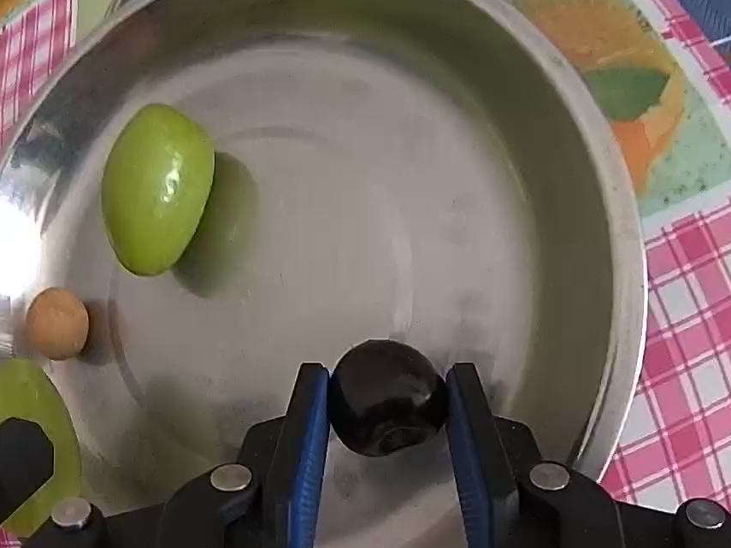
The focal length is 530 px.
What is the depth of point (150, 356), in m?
0.170
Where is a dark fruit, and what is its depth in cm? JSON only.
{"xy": [386, 396], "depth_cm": 11.2}
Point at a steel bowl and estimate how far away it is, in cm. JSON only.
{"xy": [419, 176], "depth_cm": 16.3}
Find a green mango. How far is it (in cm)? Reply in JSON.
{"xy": [158, 172], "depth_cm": 14.9}
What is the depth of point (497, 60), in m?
0.144
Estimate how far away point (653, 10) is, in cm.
16.3
